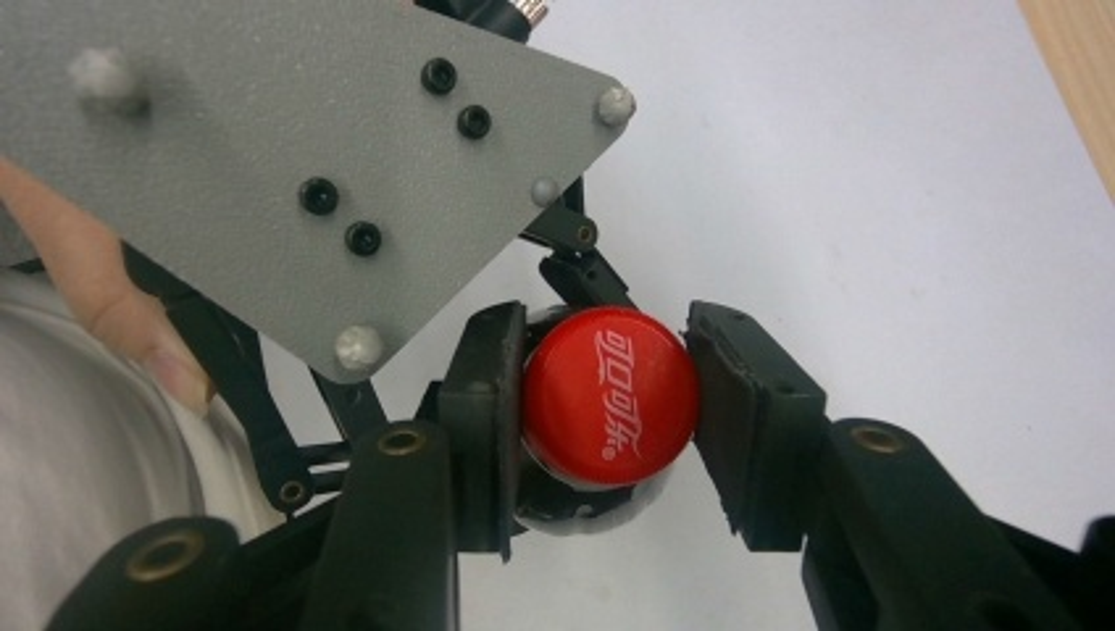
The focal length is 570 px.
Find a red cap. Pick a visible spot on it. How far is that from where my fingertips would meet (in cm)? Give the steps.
Where the fingertips would meet: pixel (601, 348), depth ≈ 11.2 cm
Red cap: pixel (608, 387), depth ≈ 10.7 cm
Forward = object depth − fingertip depth = 10.7 − 11.2 = -0.5 cm
Right of the fingertips ≈ 0.1 cm
Down from the fingertips ≈ 0.7 cm
Distance = √(forward² + right² + down²) = √((-0.5)² + 0.1² + 0.7²) = 0.9 cm
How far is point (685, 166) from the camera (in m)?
0.32
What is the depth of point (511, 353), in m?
0.10
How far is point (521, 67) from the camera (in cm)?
6.5
